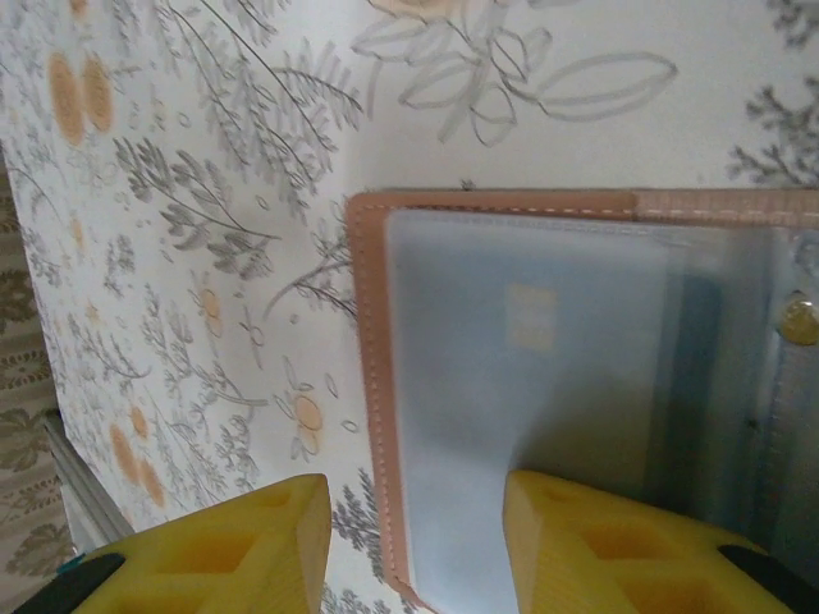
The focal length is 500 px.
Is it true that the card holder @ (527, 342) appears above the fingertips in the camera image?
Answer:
Yes.
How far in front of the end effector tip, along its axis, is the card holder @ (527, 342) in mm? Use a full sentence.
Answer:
For the fingertips to be even with the card holder @ (527, 342), the arm must advance 10 millimeters.
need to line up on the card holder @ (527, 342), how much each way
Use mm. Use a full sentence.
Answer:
The gripper is lined up with the card holder @ (527, 342) once it moves 20 millimeters right and 27 millimeters up.
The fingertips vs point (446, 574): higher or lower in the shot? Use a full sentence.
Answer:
In the shot, the fingertips appear higher than point (446, 574).
